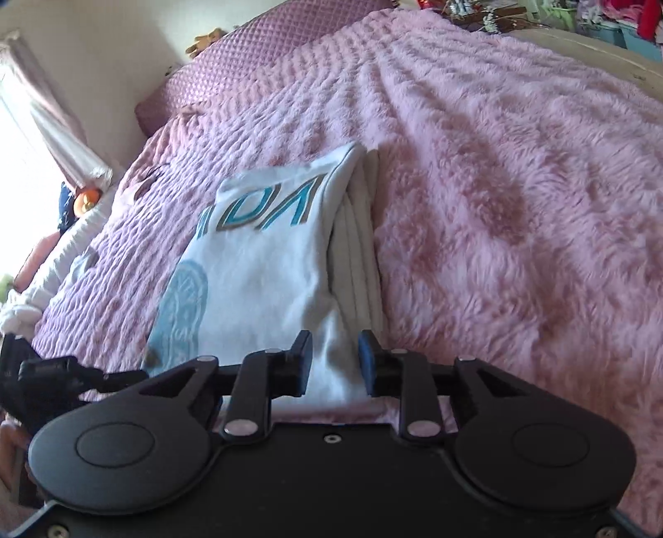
**Question:** The fluffy pink blanket at (517, 232) is how far from the camera (meters)? Leave out the unit.
**Answer:** 0.15

**Question:** Pixel (459, 125) is how far from the camera (meters)? Leave out the unit.
**Answer:** 0.26

**Question:** The quilted purple pillow at (257, 58) is how far from the camera (meters)? Leave out the unit.
**Answer:** 1.56

